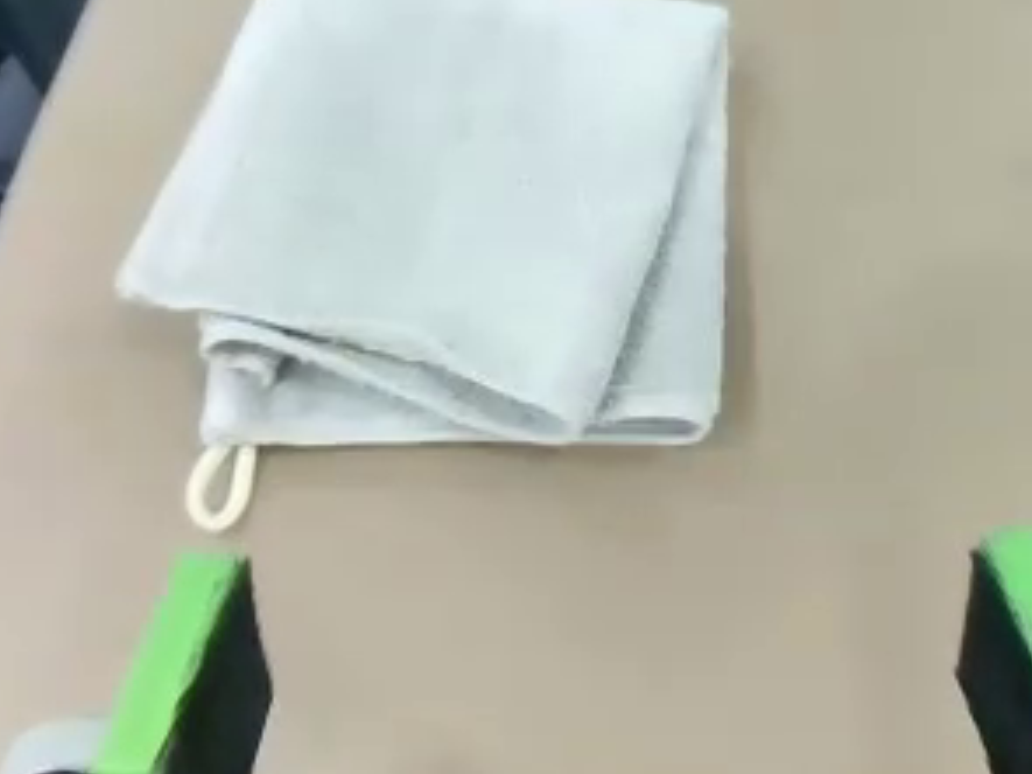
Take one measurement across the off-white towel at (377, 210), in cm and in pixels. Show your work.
Actual size ≈ 19.5 cm
Endpoints: (152, 210), (722, 210)
Apparent size = 722 - 152 = 570 px
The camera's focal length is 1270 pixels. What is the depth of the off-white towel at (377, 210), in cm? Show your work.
Depth = focal length · actual size / apparent size = 1270 · 19.5 / 570 = 43.4 cm
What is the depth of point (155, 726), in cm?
10.1
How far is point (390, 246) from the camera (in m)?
0.42
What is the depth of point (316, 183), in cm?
42.6
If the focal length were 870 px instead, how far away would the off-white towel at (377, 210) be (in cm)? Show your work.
Depth = focal length · actual size / apparent size = 870 · 19.5 / 570 = 29.8 cm
